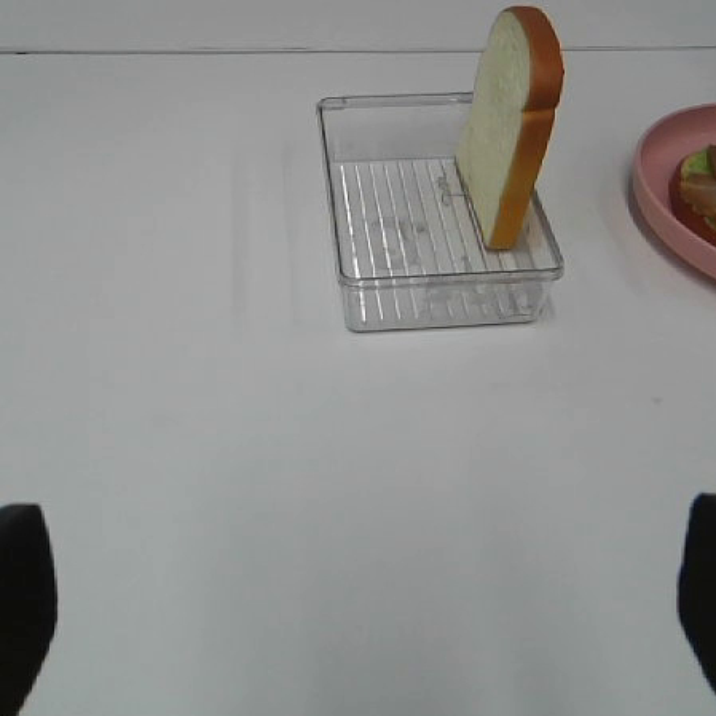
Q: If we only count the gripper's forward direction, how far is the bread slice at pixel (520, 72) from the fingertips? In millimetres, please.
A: 382 millimetres
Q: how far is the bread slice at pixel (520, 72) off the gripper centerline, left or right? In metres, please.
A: Right by 0.095 metres
